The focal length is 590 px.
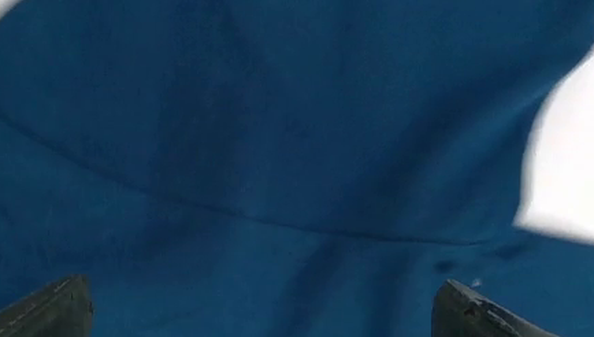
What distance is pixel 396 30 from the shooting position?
21.4cm

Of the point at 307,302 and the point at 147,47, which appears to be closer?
the point at 147,47

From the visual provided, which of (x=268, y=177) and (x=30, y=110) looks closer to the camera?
(x=30, y=110)

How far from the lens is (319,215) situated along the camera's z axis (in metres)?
0.217

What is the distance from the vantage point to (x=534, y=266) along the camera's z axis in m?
0.250

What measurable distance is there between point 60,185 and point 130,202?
2.3cm

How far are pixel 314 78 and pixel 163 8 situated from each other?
0.181ft

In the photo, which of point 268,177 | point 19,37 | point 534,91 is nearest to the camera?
point 19,37

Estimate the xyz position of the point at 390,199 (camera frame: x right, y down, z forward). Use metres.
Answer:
(0.035, 0.012, 0.225)

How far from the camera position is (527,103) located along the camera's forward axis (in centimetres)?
23.6

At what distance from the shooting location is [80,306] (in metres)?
0.139

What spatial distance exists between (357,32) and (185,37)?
0.059m

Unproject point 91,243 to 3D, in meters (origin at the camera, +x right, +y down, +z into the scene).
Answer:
(-0.070, 0.025, 0.194)

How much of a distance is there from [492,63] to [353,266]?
0.299 ft

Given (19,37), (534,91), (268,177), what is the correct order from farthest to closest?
(534,91)
(268,177)
(19,37)

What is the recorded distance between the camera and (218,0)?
0.637 feet

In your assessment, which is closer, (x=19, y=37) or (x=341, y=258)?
(x=19, y=37)

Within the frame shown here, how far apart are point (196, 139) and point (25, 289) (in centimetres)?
7.7

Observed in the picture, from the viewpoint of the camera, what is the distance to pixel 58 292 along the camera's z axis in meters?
0.128

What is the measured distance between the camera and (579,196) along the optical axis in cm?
25.2

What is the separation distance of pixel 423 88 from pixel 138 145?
0.341ft

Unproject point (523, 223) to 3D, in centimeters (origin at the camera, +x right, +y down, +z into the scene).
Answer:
(9.2, 2.3, 24.6)

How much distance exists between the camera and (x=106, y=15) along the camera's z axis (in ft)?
0.607
